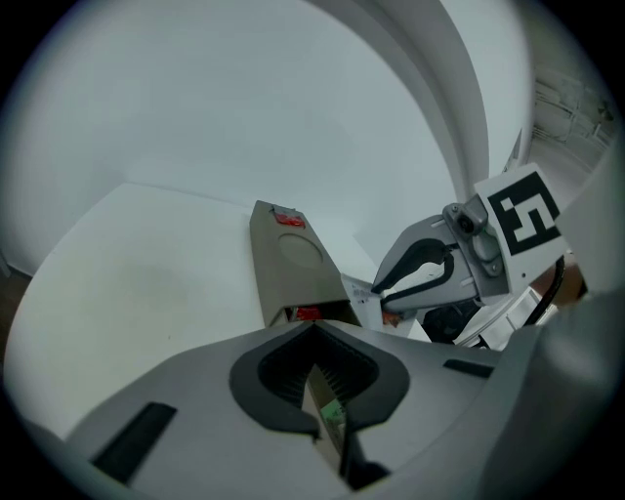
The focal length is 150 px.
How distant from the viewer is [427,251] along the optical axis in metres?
0.14

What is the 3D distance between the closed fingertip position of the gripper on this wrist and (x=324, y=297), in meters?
0.07

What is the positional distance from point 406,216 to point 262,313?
2.582 ft

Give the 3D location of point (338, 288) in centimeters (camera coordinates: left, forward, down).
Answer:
(-3.7, 20.7, 5.6)

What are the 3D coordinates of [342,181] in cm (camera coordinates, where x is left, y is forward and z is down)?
(-9.5, 44.1, -22.0)

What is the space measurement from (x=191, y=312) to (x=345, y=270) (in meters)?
0.35

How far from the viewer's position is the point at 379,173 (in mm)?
459

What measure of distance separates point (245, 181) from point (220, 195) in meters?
0.08

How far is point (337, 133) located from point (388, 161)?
0.22m

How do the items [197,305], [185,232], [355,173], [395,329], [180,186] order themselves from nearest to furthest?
[395,329] < [197,305] < [185,232] < [180,186] < [355,173]

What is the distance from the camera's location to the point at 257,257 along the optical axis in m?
0.23

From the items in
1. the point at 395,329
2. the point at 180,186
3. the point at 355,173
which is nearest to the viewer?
the point at 395,329

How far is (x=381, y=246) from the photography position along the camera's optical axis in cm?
78.0

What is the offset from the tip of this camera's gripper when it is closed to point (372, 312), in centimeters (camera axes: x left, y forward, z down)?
(-5.5, 3.1, 1.2)

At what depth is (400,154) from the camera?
0.43 m

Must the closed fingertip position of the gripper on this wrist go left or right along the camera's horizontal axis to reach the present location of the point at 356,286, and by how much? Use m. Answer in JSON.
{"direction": "right", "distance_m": 0.041}

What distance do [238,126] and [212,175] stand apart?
13.3cm

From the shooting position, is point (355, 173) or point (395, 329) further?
point (355, 173)

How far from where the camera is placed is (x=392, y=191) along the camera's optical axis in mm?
536

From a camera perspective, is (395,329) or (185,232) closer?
(395,329)

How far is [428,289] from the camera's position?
12.1 centimetres

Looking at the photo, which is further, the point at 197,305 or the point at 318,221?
the point at 318,221

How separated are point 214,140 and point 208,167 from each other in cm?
6.7

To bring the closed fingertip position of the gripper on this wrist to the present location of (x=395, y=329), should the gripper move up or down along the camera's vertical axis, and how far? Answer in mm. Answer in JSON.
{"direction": "down", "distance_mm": 31}

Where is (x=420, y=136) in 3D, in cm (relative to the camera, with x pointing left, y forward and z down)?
(-39.6, 38.8, -41.9)

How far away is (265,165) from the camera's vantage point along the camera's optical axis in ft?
1.11

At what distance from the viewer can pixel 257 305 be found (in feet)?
0.65
